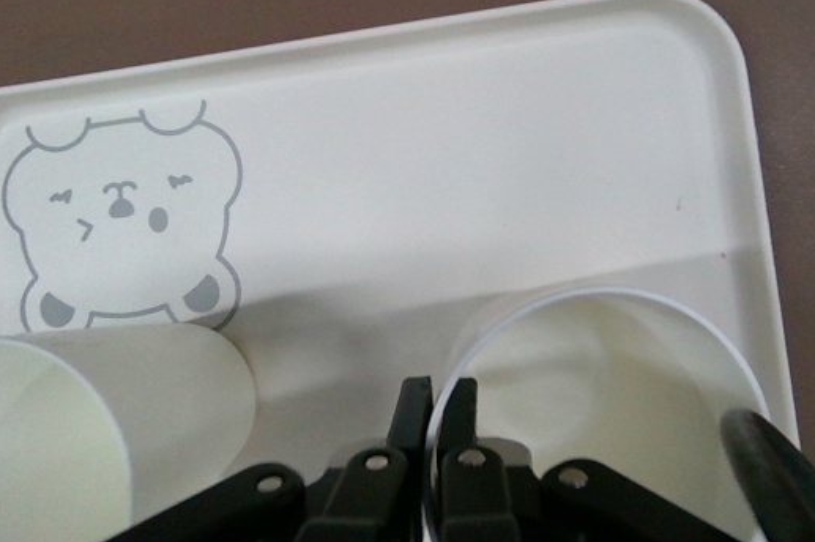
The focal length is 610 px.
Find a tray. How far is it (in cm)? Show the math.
Pixel: (322, 200)
Edge pixels: (354, 33), (386, 419)
Size in pixels = √((386 − 354)² + (419 − 33)²) = 387 px
Physical size ≈ 14.3 cm
Depth = focal length × physical size ÷ size in pixels = 610 × 14.3 ÷ 387 = 22.5 cm
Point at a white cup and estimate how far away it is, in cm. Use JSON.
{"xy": [167, 429], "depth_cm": 16.6}
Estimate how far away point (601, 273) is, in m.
0.21
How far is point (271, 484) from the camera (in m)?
0.11
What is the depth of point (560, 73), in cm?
22.1
